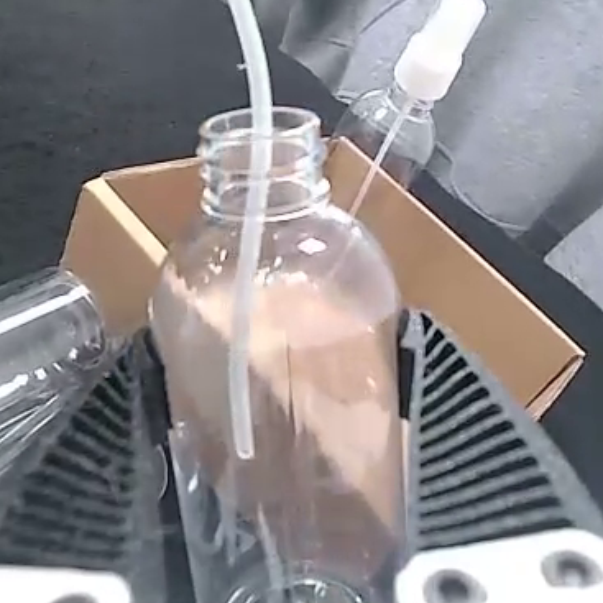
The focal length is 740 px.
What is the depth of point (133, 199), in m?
0.281
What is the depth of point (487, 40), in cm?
57.8
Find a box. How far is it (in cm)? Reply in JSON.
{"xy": [477, 303], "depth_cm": 32.9}
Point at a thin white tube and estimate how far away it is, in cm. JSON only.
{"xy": [239, 352], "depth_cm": 11.1}
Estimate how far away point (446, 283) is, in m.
0.335
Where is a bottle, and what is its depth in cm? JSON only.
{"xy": [293, 524], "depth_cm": 11.9}
